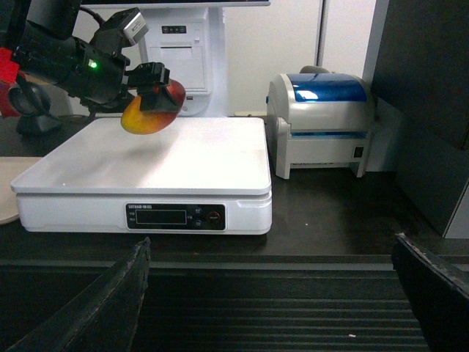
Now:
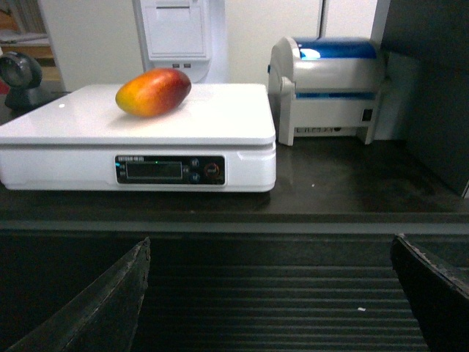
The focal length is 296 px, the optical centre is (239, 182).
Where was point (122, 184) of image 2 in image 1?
[132, 229]
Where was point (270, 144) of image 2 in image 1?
[267, 193]
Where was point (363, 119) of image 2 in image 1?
[355, 156]
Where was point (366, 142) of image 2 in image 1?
[358, 175]
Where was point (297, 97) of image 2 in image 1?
[293, 137]
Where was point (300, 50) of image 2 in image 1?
[295, 92]
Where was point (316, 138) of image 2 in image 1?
[311, 170]
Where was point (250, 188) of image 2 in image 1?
[248, 231]
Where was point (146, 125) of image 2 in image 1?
[153, 173]
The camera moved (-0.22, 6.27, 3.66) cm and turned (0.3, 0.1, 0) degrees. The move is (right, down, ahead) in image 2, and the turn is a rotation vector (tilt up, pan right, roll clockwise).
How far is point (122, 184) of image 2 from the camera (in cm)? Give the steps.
Same point in image 1: (132, 229)
Lens distortion: small
Corrected for the turn = (132, 229) rotated by (-0.3, -0.1, 0) degrees = (131, 231)
Shift in y = 231 - 184 = 47 px
Pixels from centre = 231 - 182 = 49 px
Depth = (focal length × move down - pixels from centre × move ahead) / shift = (296 × 6.27 - 49 × 3.66) / 47 = (1855.92 - 179.34) / 47 = 1676.58 / 47 = 35.7 cm
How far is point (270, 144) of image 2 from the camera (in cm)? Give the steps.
Same point in image 1: (267, 193)
Lens distortion: small
Corrected for the turn = (267, 193) rotated by (-0.3, -0.1, 0) degrees = (266, 195)
Shift in y = 195 - 144 = 51 px
Pixels from centre = 195 - 182 = 13 px
Depth = (focal length × move down - pixels from centre × move ahead) / shift = (296 × 6.27 - 13 × 3.66) / 51 = (1855.92 - 47.58) / 51 = 1808.34 / 51 = 35.5 cm
